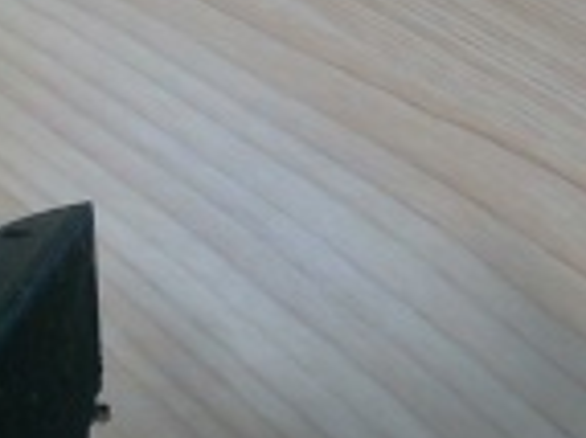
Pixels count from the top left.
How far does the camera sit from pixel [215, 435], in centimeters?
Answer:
13.4 cm.
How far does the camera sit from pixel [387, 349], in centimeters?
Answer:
14.2 cm.
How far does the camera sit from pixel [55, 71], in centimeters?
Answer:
17.2 cm.
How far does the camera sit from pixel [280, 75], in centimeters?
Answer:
17.3 cm.
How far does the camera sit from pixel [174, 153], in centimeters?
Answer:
16.2 cm.
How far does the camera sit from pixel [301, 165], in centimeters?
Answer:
16.1 cm.
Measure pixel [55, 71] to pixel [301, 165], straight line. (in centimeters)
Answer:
5.2 cm.
